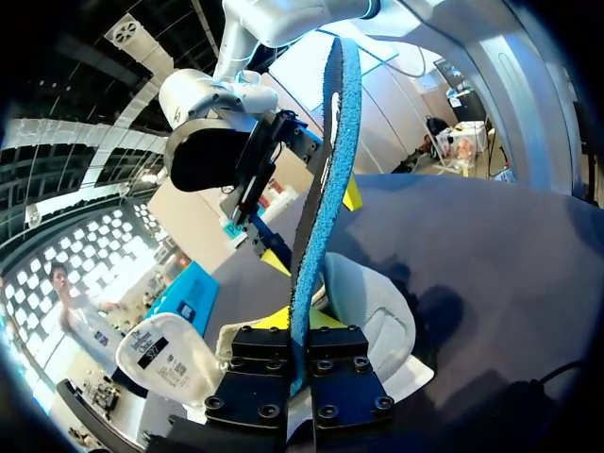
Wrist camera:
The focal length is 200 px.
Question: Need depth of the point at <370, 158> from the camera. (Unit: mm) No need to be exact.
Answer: 2058

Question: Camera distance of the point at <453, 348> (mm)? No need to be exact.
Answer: 102

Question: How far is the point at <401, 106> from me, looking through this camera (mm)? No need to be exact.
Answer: 1894

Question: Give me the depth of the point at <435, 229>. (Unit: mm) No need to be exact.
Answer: 218

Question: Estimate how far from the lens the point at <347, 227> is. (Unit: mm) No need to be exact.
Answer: 394

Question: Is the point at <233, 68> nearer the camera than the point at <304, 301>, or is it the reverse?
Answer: point at <304, 301>

